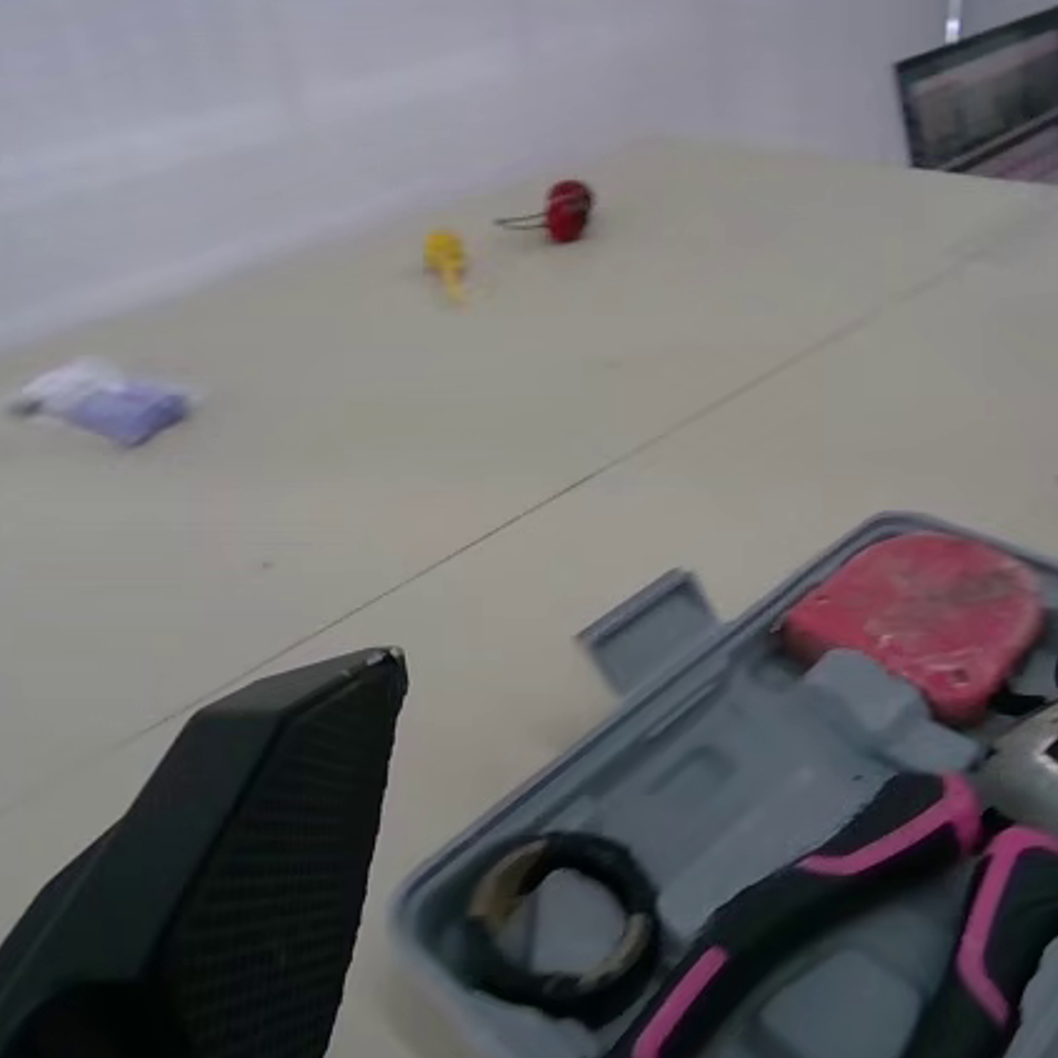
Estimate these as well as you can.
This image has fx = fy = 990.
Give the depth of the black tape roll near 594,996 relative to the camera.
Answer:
0.192 meters
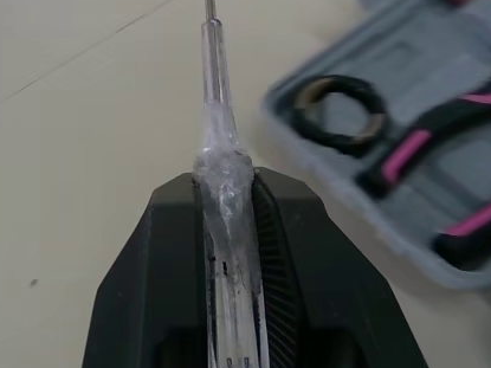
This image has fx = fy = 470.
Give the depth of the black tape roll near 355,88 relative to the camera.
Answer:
0.220 meters
